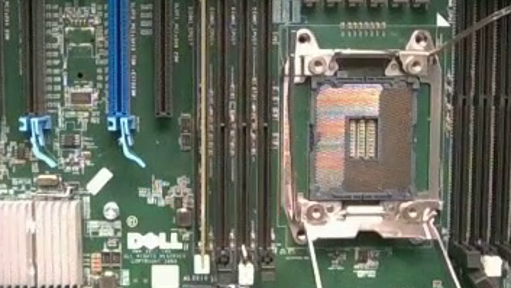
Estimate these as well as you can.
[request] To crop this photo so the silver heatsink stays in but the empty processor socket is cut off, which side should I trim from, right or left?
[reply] right
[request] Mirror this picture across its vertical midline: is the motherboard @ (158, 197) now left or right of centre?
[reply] right
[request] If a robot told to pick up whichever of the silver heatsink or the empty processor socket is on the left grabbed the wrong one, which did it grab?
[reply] the empty processor socket
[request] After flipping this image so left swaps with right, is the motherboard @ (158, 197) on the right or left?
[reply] right
